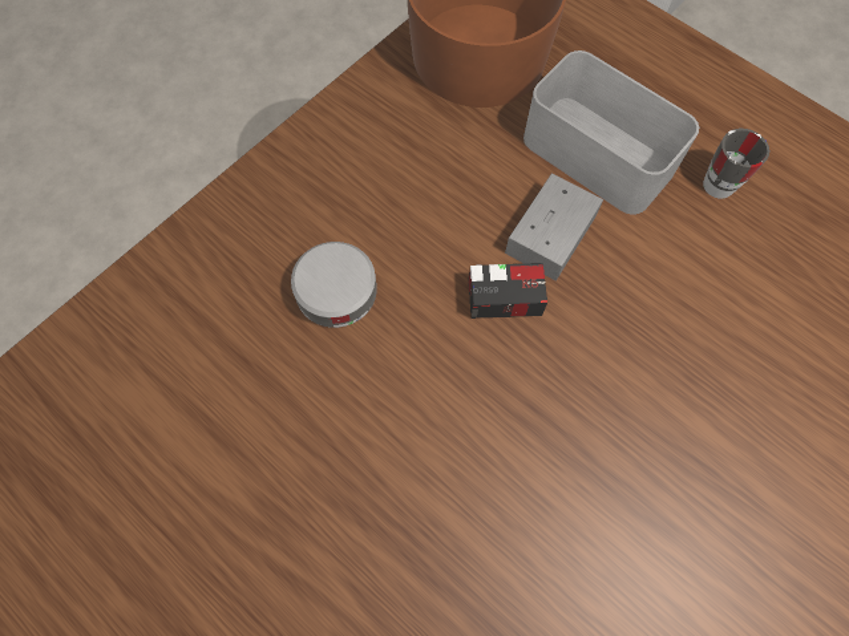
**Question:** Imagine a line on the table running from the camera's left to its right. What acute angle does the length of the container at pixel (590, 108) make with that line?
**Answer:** approximately 40°

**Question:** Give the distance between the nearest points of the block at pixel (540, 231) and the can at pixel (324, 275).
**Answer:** approximately 143 mm

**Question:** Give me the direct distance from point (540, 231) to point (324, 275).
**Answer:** approximately 226 mm

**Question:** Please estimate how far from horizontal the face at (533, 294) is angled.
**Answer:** approximately 0°

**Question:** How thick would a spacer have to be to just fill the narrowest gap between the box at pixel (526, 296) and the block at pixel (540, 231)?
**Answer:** approximately 7 mm

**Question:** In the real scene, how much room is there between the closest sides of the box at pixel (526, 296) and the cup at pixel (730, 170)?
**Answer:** approximately 219 mm

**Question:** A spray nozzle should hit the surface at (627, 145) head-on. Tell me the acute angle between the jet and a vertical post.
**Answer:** approximately 0°

